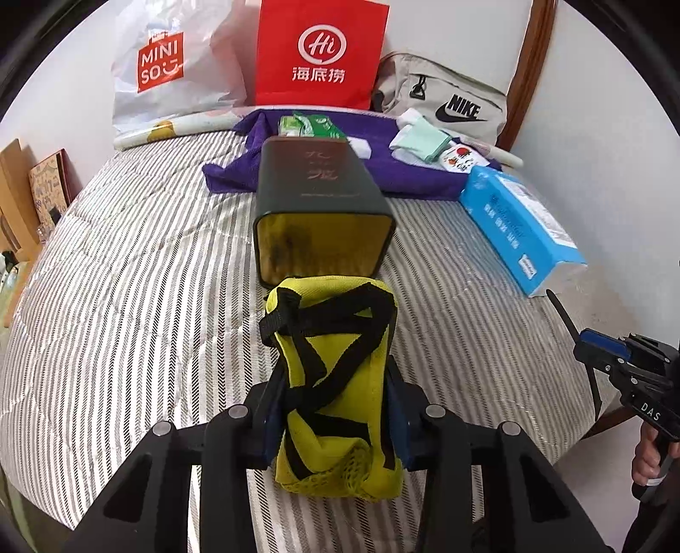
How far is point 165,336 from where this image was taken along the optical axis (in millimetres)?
138

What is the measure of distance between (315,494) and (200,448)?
0.187 feet

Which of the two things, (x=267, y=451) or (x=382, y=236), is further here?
(x=382, y=236)

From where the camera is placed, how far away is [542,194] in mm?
536

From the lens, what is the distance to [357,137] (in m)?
0.35

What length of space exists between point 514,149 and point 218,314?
35.72 inches

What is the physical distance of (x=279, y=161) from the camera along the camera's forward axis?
0.16 meters

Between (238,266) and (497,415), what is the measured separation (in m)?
0.21

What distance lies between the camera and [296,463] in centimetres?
8.8

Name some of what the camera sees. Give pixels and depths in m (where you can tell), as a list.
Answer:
- dark rectangular tin [319,212]: 0.128 m
- red bag [319,55]
- Nike bag [450,106]: 0.397 m
- purple cloth [404,169]: 0.244 m
- green packet [310,126]: 0.259 m
- white Miniso bag [166,72]

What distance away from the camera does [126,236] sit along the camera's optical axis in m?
0.18

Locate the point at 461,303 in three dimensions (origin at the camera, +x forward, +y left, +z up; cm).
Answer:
(19.0, -9.9, -0.6)

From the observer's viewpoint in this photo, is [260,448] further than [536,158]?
No

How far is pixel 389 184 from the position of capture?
249mm

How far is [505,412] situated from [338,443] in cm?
12.9

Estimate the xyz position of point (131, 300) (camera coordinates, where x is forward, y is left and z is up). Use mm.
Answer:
(146, 148, -3)

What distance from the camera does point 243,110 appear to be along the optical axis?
0.32 meters

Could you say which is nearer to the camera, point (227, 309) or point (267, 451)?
point (267, 451)
